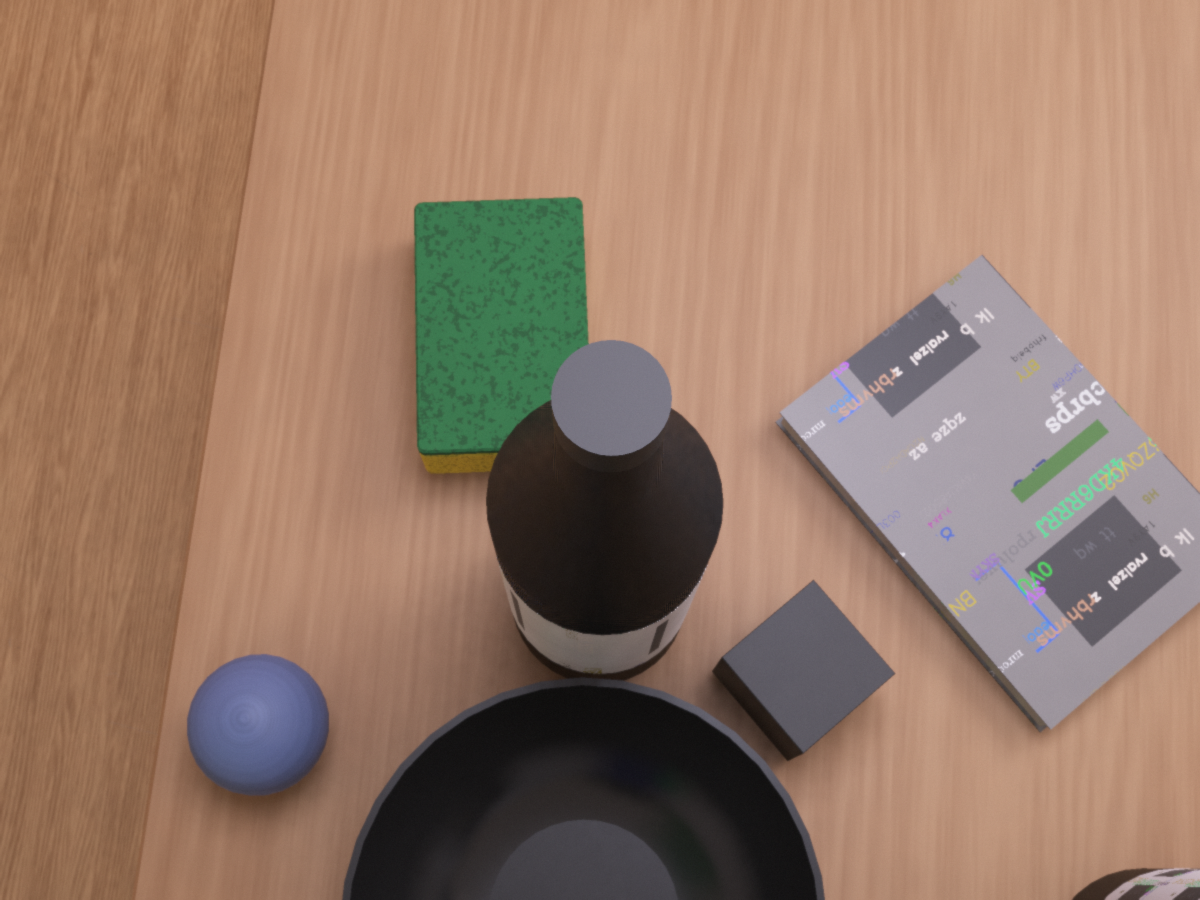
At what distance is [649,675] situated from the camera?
66.8cm

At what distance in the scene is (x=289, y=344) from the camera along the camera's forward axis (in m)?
0.704

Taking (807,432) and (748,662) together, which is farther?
(807,432)

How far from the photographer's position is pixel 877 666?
621mm

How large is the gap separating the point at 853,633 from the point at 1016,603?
8.5 cm

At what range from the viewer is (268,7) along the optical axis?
1.420 m

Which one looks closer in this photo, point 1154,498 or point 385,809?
point 385,809

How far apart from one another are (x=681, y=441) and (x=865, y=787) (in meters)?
0.250

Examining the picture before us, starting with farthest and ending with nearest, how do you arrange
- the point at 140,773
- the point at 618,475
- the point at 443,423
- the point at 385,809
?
1. the point at 140,773
2. the point at 443,423
3. the point at 385,809
4. the point at 618,475

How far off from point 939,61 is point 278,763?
444mm

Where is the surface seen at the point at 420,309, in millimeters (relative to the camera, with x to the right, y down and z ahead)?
(-77, -60, 668)

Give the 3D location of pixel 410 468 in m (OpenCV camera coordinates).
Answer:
(-0.084, 0.008, 0.690)

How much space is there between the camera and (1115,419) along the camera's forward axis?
26.88 inches

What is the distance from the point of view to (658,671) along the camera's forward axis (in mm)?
668

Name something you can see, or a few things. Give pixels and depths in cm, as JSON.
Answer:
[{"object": "block", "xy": [802, 671], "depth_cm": 62.0}, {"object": "ball", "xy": [257, 725], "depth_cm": 60.5}]

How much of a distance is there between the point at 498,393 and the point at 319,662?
13.9 centimetres

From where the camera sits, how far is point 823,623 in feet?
2.050

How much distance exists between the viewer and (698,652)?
0.671 meters
